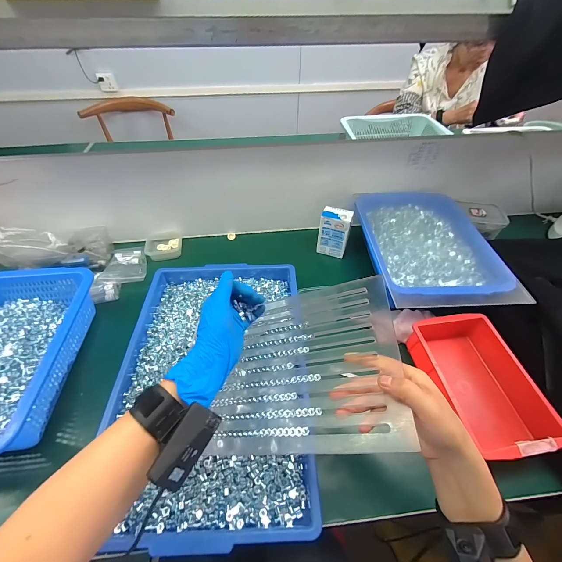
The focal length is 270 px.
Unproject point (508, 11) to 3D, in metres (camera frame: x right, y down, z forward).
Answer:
(0.285, -0.338, 0.340)

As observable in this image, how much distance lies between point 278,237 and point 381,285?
37.7 cm

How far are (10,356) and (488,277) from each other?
2.735 feet

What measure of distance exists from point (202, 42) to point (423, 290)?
0.489 meters

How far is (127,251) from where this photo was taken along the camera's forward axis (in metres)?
0.651

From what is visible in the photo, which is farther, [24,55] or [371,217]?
[24,55]

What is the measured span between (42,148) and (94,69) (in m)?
0.538

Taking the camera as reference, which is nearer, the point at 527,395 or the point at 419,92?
the point at 527,395

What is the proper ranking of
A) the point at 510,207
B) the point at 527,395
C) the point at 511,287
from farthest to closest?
1. the point at 510,207
2. the point at 511,287
3. the point at 527,395

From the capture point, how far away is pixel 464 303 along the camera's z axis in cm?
44.8

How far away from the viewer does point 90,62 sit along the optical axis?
1501mm

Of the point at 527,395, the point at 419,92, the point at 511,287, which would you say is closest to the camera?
the point at 527,395

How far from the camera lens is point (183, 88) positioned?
5.871 ft

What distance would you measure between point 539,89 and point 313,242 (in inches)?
17.31

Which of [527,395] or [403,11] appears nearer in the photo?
[403,11]

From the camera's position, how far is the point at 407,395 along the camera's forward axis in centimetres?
26.1

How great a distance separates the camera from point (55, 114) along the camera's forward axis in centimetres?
150.8

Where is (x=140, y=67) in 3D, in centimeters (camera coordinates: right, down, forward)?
(-84.8, -129.1, 163.4)

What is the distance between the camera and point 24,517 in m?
0.201

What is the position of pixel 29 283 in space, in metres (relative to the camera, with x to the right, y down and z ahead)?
(-0.497, 0.005, 0.535)

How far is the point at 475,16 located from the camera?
35.5 cm

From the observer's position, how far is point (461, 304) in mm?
446

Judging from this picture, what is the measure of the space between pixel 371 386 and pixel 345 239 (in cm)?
37.9
